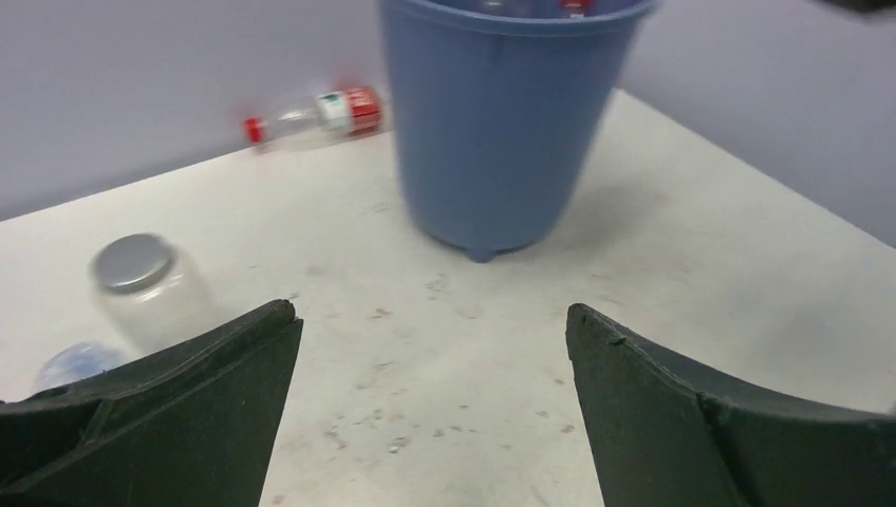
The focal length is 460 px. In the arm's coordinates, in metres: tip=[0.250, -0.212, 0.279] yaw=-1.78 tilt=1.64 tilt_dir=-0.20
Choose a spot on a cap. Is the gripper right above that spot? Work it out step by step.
Cap: at (135, 261)
Going straight down, the gripper lands: below the image
Error right in the image ≈ -0.221 m
Error up in the image ≈ 0.136 m
Image right, in the arm's axes = (cos(yaw), sin(yaw)) = (cos(-1.78), sin(-1.78)) = (-0.208, -0.978)
Image up, in the arm's axes = (-sin(yaw), cos(yaw)) = (0.978, -0.208)
Move = error right * image right + error up * image up = -0.221 * (-0.208, -0.978) + 0.136 * (0.978, -0.208) = (0.179, 0.188) m
Goal = tip + move = (0.250, -0.212) + (0.179, 0.188) = (0.429, -0.024) m
Length of the move = sqrt(0.179^2 + 0.188^2) = 0.260 m
Lined up (within 0.02 m)? 0.260 >= 0.02, so no
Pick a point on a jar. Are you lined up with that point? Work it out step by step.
Jar: at (153, 296)
Going straight down, the gripper lands: below the image
Error right in the image ≈ -0.207 m
Error up in the image ≈ 0.119 m
Image right, in the arm's axes = (cos(yaw), sin(yaw)) = (cos(-1.78), sin(-1.78)) = (-0.208, -0.978)
Image up, in the arm's axes = (-sin(yaw), cos(yaw)) = (0.978, -0.208)
Move = error right * image right + error up * image up = -0.207 * (-0.208, -0.978) + 0.119 * (0.978, -0.208) = (0.159, 0.178) m
Goal = tip + move = (0.250, -0.212) + (0.159, 0.178) = (0.409, -0.034) m
Length of the move = sqrt(0.159^2 + 0.178^2) = 0.239 m
Lined up (within 0.02 m)? 0.239 >= 0.02, so no
